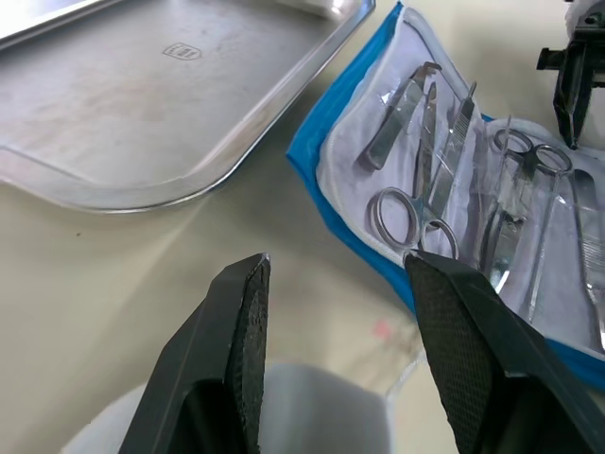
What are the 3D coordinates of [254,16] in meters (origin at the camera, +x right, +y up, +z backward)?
(-0.039, 0.170, -0.298)

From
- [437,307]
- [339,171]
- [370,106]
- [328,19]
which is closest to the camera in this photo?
[437,307]

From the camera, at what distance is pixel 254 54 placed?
0.254m

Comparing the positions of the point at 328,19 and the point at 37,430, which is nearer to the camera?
the point at 37,430

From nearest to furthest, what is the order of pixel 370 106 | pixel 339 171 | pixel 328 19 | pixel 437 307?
pixel 437 307 < pixel 339 171 < pixel 370 106 < pixel 328 19

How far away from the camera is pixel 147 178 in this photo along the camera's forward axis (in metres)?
0.165

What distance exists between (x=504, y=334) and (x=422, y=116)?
0.424ft

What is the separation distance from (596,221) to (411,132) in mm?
112

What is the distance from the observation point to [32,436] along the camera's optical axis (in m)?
0.097

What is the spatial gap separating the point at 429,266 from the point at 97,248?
0.378ft

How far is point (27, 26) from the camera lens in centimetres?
21.5

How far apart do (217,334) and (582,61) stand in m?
0.281

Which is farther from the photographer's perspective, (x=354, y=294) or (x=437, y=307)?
(x=354, y=294)

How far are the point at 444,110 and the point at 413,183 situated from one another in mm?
59

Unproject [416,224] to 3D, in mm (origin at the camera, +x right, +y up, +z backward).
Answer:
(43, 1, -142)

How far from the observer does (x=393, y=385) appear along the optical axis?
0.120m

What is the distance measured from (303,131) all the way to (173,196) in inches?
2.09

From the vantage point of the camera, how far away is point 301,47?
26.7 centimetres

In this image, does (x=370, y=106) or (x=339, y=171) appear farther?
(x=370, y=106)

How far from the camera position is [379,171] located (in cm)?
13.8

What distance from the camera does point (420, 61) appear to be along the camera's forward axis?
0.176 m

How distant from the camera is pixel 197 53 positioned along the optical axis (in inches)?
9.72

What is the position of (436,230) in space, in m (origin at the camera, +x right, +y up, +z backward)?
(0.053, -0.001, -0.148)
